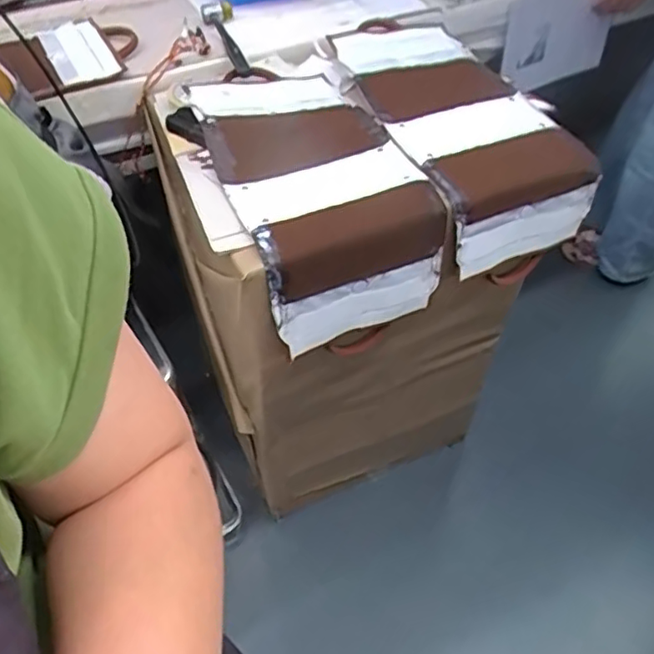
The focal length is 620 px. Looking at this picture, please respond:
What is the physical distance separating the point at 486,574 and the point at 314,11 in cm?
116.9

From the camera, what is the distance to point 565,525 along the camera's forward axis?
1437 millimetres

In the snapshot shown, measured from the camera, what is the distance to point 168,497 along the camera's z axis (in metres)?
0.277

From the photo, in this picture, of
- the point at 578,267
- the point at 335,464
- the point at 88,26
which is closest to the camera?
the point at 88,26

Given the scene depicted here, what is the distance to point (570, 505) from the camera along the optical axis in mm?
1474

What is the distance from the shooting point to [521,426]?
1.645 metres

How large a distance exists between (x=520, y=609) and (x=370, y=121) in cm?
101.7

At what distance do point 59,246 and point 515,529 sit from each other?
140.9 centimetres

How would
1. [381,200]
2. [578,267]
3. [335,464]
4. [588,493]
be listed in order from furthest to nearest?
[578,267]
[588,493]
[335,464]
[381,200]

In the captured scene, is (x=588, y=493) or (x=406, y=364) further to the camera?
(x=588, y=493)

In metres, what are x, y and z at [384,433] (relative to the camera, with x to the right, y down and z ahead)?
(0.111, 0.203, 1.192)

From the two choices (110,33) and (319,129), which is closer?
(319,129)

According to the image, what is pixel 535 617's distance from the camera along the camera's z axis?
126.3 cm

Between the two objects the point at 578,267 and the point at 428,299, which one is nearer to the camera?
the point at 428,299

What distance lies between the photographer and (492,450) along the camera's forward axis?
1605 mm

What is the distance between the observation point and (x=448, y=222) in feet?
2.640

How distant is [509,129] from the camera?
0.930 meters

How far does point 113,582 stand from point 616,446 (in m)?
1.554

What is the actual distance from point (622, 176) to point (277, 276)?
101.9 centimetres

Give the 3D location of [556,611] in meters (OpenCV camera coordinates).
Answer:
(0.465, 0.576, 1.264)

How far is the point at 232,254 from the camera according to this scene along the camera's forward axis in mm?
738

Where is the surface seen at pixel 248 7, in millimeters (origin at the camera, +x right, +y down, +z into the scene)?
(-132, -536, 1047)

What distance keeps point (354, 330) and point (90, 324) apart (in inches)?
25.13
